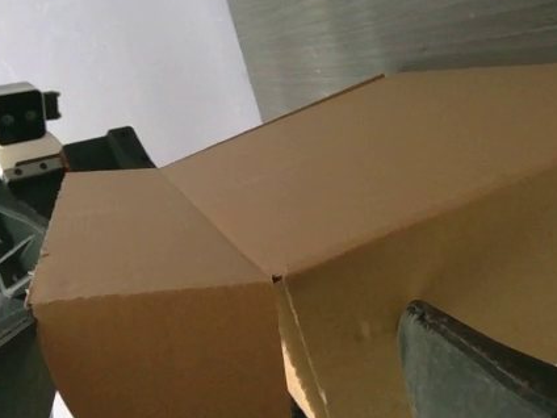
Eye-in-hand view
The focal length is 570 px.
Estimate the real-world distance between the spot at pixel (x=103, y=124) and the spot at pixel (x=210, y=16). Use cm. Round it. 22 cm
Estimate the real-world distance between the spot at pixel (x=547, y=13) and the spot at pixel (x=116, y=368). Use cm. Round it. 25 cm
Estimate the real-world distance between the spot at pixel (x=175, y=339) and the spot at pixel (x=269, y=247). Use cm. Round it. 4 cm
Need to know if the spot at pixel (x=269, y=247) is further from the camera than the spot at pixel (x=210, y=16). nope
